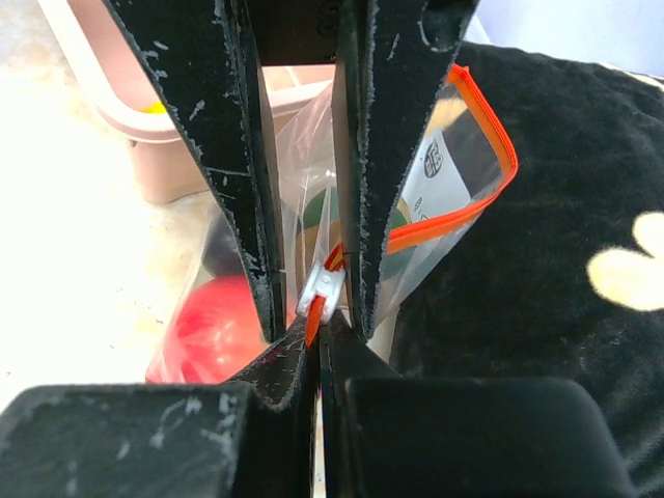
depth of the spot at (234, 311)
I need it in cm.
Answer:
20.8 cm.
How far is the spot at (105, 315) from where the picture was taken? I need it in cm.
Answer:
Depth: 31.1 cm.
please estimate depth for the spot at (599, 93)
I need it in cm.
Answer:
It's roughly 32.2 cm from the lens.
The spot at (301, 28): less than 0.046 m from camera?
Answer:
No.
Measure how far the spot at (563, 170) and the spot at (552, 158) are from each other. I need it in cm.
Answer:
They're about 1.4 cm apart.
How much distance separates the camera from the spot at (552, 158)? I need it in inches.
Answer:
About 11.7 in.
